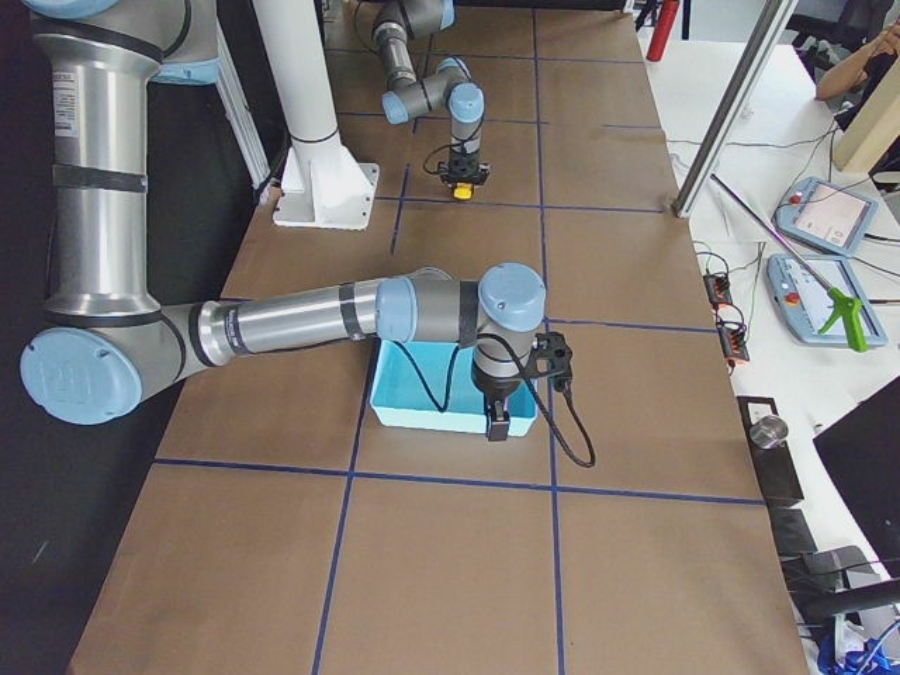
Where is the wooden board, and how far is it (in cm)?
(873, 127), 159.7 cm
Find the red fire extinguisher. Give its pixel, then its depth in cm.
(665, 20), 199.0 cm
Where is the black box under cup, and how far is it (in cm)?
(776, 474), 106.2 cm
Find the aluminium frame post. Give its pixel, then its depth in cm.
(731, 111), 117.4 cm
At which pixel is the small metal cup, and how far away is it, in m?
(769, 431), 1.091 m
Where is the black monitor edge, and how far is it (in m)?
(859, 452), 0.902 m
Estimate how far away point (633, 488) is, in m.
1.007
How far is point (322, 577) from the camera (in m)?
0.918
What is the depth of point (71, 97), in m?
0.532
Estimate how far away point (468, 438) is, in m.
1.064
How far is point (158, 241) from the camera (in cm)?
114.3
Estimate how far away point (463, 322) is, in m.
0.587
